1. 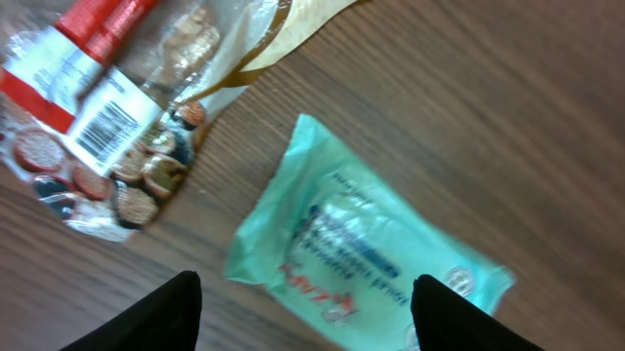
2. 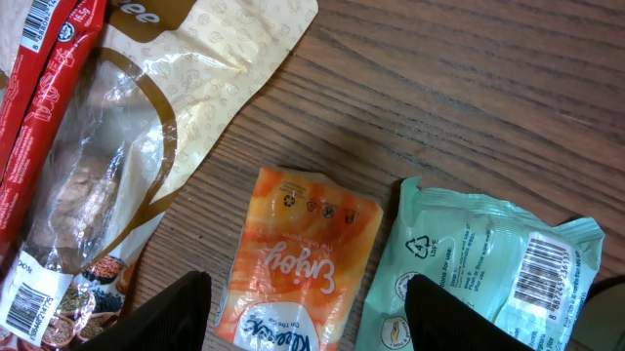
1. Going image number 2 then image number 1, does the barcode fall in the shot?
no
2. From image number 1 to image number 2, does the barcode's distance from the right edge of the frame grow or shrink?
shrink
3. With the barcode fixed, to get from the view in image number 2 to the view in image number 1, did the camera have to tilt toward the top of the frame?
no
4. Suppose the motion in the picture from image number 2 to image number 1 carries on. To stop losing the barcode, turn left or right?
left
